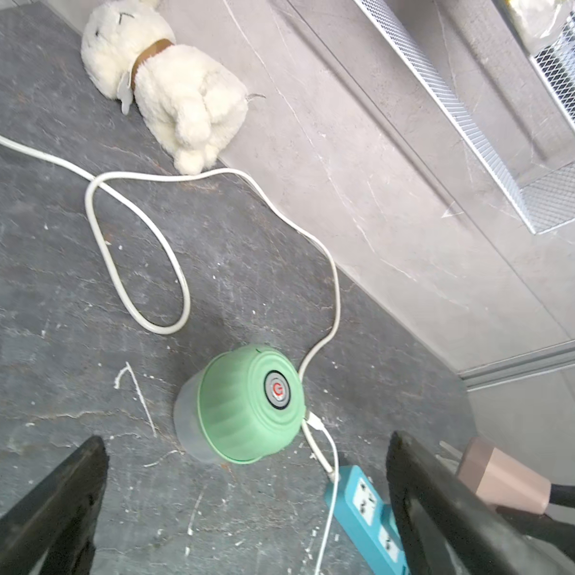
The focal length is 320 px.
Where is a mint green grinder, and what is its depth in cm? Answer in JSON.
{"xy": [238, 410], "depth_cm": 24.8}
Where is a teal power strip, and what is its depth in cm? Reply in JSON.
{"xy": [362, 513], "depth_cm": 37.3}
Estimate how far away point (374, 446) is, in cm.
48.5
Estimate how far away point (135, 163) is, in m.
0.44
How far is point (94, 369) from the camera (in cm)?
29.2
